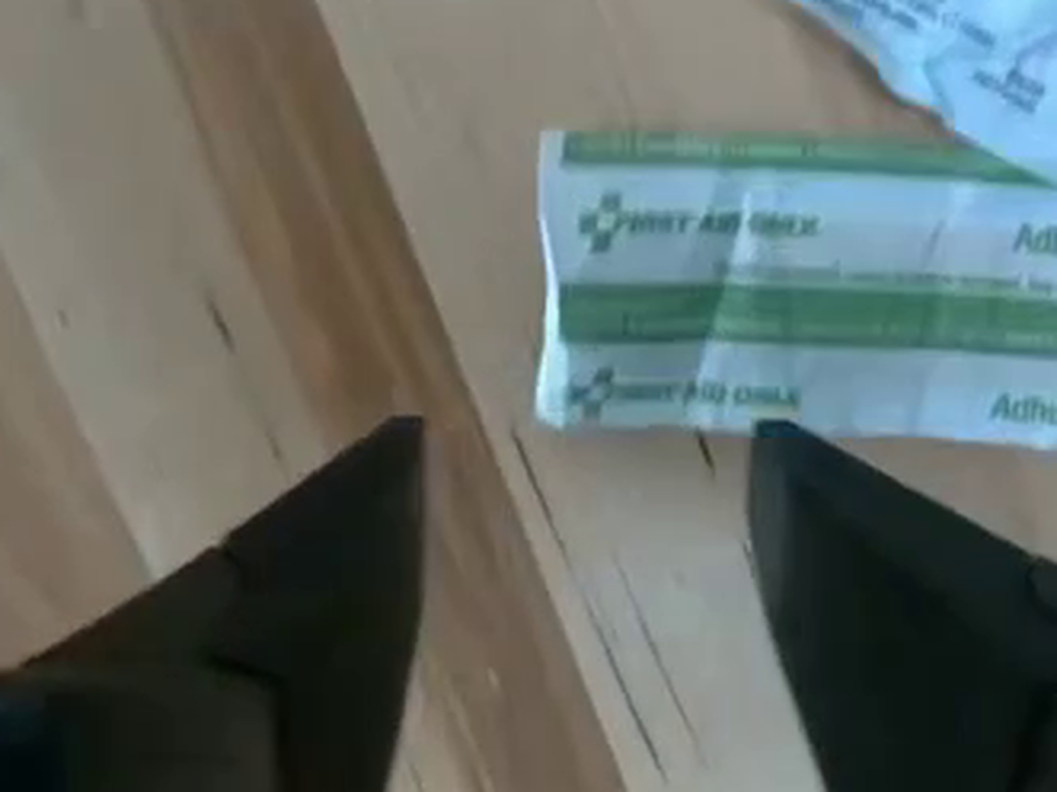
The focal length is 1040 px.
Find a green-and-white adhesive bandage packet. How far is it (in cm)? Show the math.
Position in the image: (860, 285)
Opposite edges: (922, 434), (939, 147)
Size in the image = sqrt((939 - 922)**2 + (434 - 147)**2) = 288 px
Actual size ~ 3.3 cm
Depth = focal length * actual size / size in the image = 1040 * 3.3 / 288 = 11.9 cm
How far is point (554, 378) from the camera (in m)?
0.121
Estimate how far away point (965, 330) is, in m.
0.119
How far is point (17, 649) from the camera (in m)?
0.126
